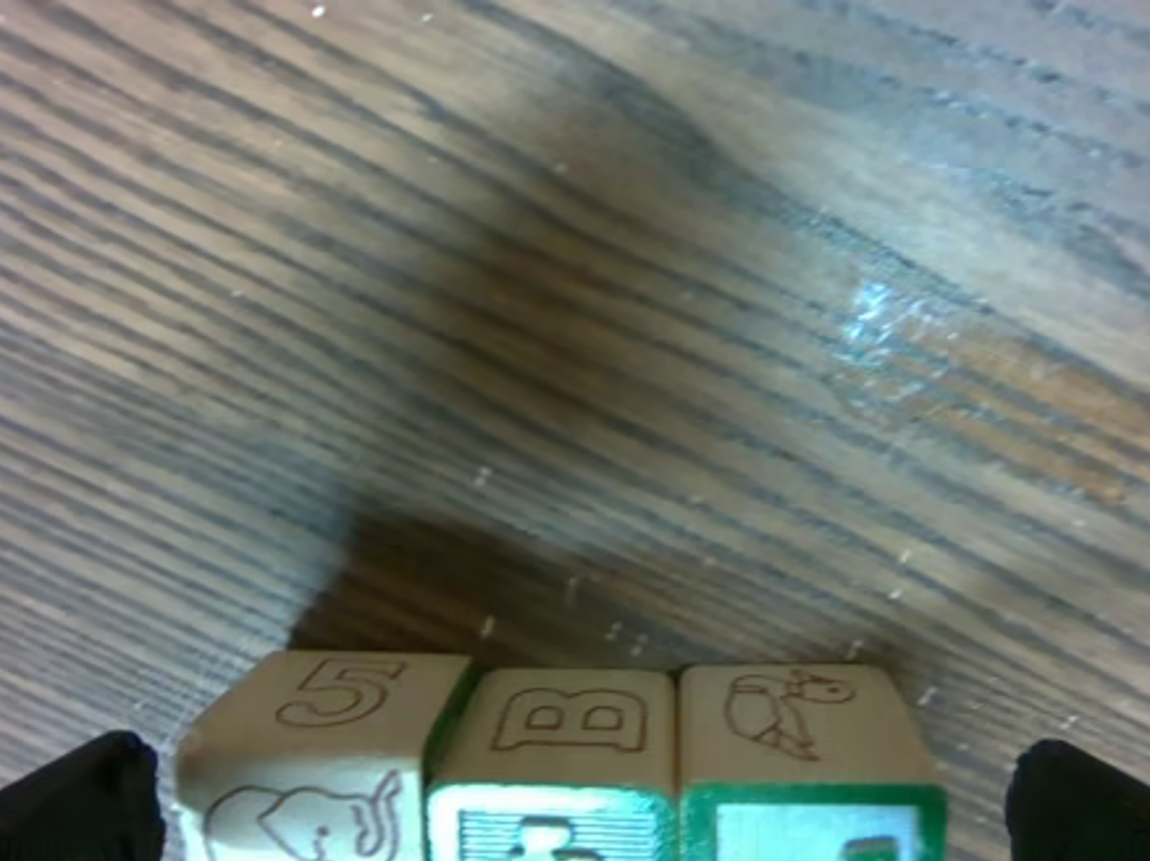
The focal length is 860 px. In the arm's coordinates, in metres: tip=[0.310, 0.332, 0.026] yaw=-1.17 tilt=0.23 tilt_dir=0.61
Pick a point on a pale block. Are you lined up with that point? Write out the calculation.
Pale block: pixel (305, 752)
Where the gripper would land: (603, 770)
Gap right in the picture ≈ -0.034 m
Gap up in the picture ≈ 0.002 m
Picture right, in the arm's axes = (cos(yaw), sin(yaw)) = (cos(-1.17), sin(-1.17)) = (0.390, -0.921)
Picture up, in the arm's axes = (-sin(yaw), cos(yaw)) = (0.921, 0.390)
Move = gap right × picture right + gap up × picture up = -0.034 × (0.390, -0.921) + 0.002 × (0.921, 0.390) = (-0.011, 0.032) m
Target = tip + move = (0.310, 0.332) + (-0.011, 0.032) = (0.299, 0.364) m
Distance to move = √((-0.011)² + 0.032²) = 0.034 m
Lined up (within 0.02 m)? 0.034 ≥ 0.02, so no
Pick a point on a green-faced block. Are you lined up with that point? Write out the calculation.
Green-faced block: pixel (812, 796)
Where the gripper would land: (603, 770)
Gap right in the picture ≈ 0.023 m
Gap up in the picture ≈ 0.000 m
Picture right, in the arm's axes = (cos(yaw), sin(yaw)) = (cos(-1.17), sin(-1.17)) = (0.390, -0.921)
Picture up, in the arm's axes = (-sin(yaw), cos(yaw)) = (0.921, 0.390)
Move = gap right × picture right + gap up × picture up = 0.023 × (0.390, -0.921) + 0.000 × (0.921, 0.390) = (0.009, -0.021) m
Target = tip + move = (0.310, 0.332) + (0.009, -0.021) = (0.319, 0.311) m
Distance to move = √(0.009² + (-0.021)²) = 0.023 m
Lined up (within 0.02 m)? 0.023 ≥ 0.02, so no
